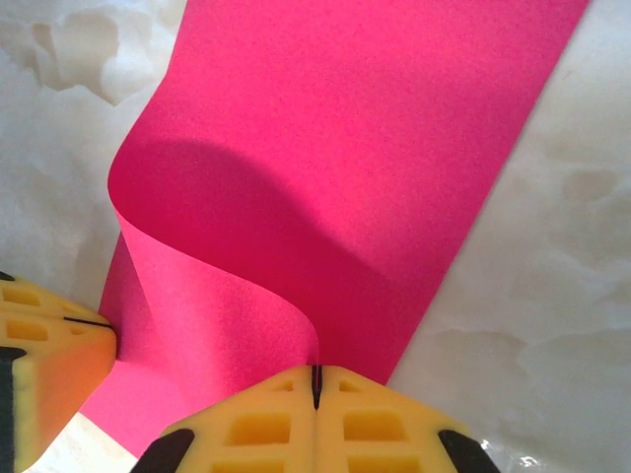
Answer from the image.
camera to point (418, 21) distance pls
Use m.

It's roughly 0.089 meters from the lens.

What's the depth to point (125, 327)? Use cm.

13.1 centimeters.

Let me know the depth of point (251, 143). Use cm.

10.7 centimeters, roughly.

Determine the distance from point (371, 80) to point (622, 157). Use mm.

~56 millimeters

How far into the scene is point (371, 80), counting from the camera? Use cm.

Its depth is about 9.4 centimeters.

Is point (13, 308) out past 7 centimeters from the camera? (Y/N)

Y

